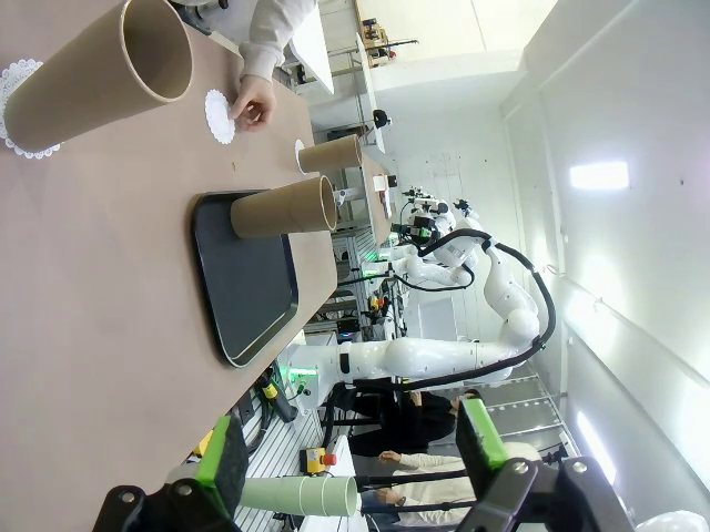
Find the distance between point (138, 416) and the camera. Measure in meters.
0.360 m from the camera.
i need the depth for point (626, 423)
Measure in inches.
Somewhere near 104.8 in.
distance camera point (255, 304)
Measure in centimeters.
Approximately 67.8 cm.
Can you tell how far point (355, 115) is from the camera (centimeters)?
Approximately 435.6 cm.
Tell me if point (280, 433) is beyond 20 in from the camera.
Yes
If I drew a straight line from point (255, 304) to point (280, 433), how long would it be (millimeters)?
It's about 486 mm.
